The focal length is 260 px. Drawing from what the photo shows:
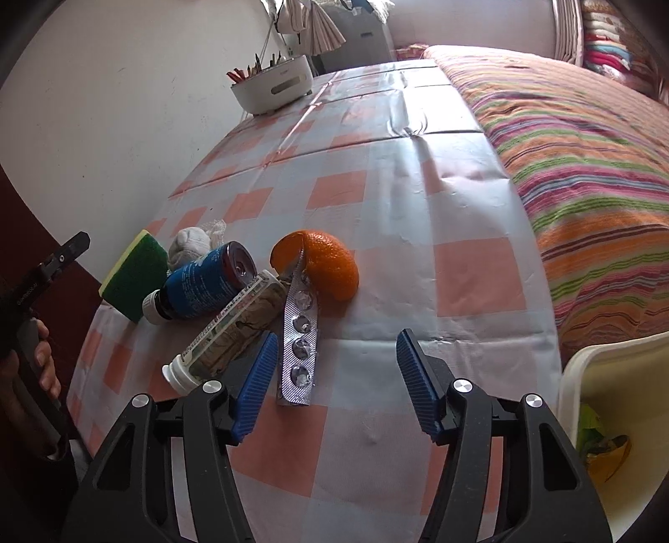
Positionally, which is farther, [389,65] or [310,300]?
[389,65]

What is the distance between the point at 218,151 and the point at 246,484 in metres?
0.60

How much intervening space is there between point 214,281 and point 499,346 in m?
0.18

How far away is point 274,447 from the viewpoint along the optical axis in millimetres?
120

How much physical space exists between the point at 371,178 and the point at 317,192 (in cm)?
5.7

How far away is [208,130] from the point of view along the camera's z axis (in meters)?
0.74

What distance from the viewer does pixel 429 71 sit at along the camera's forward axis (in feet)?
1.59

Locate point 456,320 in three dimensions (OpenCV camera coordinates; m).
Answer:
(0.069, 0.027, 0.135)

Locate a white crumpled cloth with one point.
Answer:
[190, 242]

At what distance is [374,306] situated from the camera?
0.16m

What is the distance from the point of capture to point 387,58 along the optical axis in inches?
56.36

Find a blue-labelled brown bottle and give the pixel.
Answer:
[203,282]

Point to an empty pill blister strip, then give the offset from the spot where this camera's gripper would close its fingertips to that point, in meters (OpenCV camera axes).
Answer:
(299, 338), offset (-0.021, -0.001, 0.006)

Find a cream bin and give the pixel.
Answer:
[615, 393]

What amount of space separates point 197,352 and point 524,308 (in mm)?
203

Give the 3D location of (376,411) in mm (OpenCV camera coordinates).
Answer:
(21, 72, 119)

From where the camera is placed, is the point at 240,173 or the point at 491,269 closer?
the point at 491,269

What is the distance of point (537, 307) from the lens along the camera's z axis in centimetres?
11.8

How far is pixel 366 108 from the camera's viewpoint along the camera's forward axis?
378mm

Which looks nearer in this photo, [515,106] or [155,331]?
[155,331]

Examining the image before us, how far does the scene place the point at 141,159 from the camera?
0.52 metres

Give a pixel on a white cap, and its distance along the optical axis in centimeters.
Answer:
[180,376], 13.3 centimeters

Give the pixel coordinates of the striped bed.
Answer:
(586, 176)
